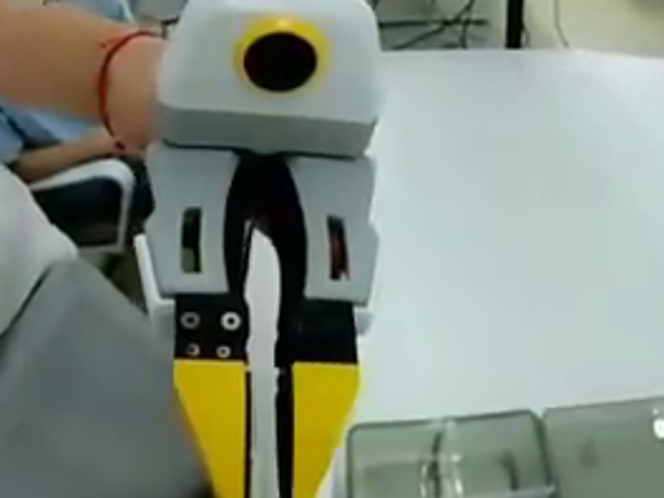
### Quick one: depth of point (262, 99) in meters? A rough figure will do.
0.17 m.

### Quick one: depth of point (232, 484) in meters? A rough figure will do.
0.14 m.

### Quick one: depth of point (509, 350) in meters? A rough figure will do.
0.38 m.

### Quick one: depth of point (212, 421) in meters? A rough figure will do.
0.14 m.

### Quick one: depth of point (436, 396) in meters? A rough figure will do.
0.36 m.

